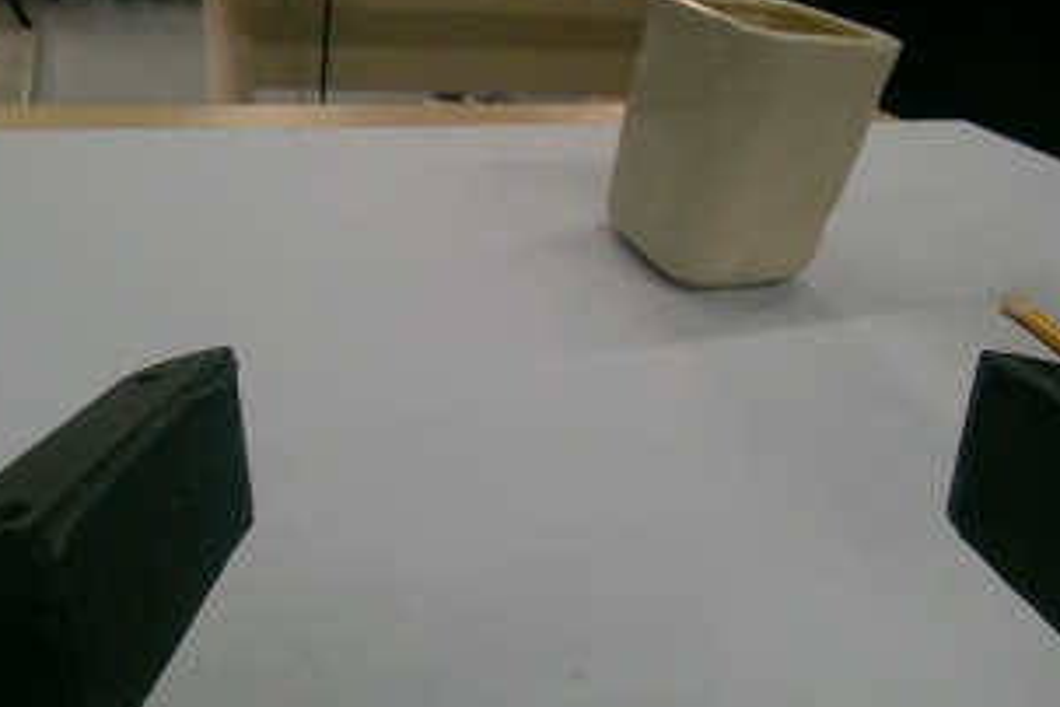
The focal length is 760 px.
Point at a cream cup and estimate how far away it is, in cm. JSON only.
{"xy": [750, 134], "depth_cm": 28.7}
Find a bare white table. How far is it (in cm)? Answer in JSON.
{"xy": [358, 302], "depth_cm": 28.8}
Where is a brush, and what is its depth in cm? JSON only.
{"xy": [1033, 320], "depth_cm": 35.6}
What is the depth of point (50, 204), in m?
0.314
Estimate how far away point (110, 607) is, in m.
0.066
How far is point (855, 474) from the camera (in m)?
0.252
